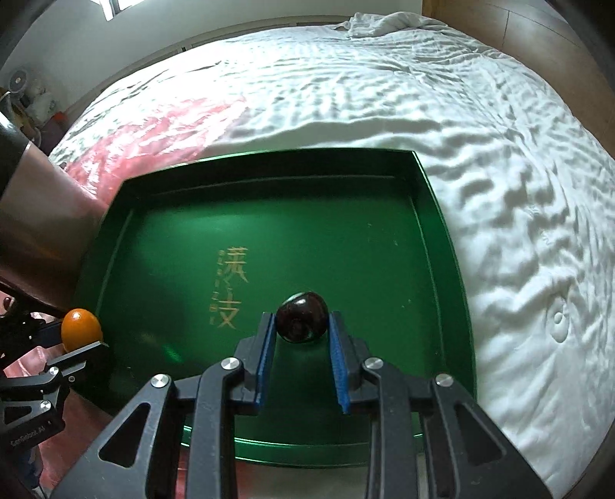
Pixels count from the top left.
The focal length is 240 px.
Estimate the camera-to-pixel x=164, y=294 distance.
I'd estimate 16.6 centimetres.
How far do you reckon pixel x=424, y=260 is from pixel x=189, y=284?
Looks like 18.3 centimetres.
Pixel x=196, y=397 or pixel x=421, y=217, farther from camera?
Pixel x=421, y=217 is farther.
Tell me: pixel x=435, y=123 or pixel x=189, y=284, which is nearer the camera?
Pixel x=189, y=284, it seems.
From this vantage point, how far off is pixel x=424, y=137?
Looks like 21.8 centimetres.
